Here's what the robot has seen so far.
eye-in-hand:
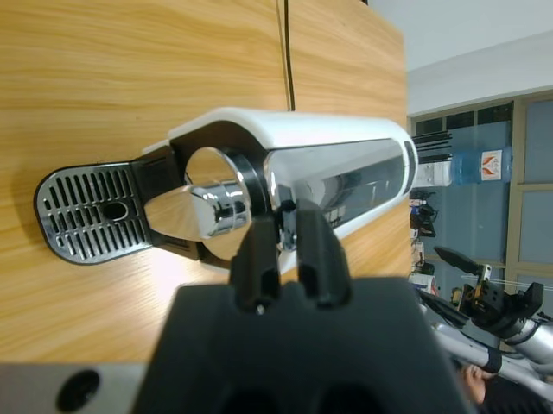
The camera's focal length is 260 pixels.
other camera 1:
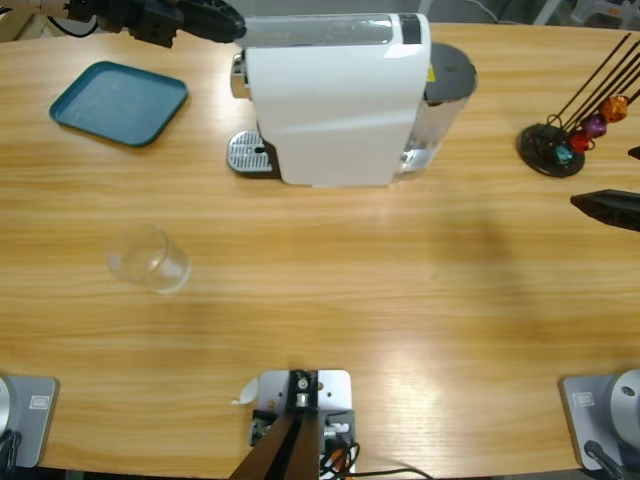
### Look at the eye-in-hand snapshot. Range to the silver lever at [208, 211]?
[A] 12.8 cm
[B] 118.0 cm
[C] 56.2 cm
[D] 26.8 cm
[A] 12.8 cm

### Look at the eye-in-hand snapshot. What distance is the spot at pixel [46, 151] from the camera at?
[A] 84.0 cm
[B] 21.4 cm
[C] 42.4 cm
[B] 21.4 cm

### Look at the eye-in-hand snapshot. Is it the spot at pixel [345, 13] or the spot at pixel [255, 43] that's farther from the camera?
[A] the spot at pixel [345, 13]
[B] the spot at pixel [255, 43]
[A] the spot at pixel [345, 13]

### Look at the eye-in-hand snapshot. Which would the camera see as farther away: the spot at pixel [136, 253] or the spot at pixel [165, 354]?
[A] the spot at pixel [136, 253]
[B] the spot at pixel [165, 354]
[A] the spot at pixel [136, 253]

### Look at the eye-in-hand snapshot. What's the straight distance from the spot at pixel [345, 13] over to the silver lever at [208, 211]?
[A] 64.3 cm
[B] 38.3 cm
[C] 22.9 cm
[A] 64.3 cm

